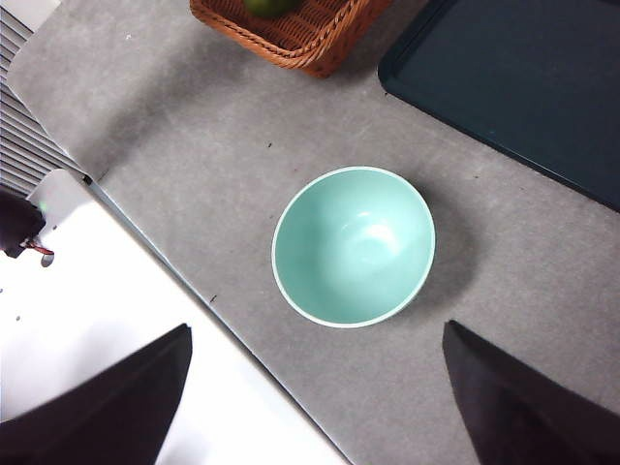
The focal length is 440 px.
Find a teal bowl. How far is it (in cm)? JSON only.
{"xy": [354, 246], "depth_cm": 36.2}
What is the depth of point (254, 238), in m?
0.40
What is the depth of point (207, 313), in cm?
39.7
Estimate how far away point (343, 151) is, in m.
0.40
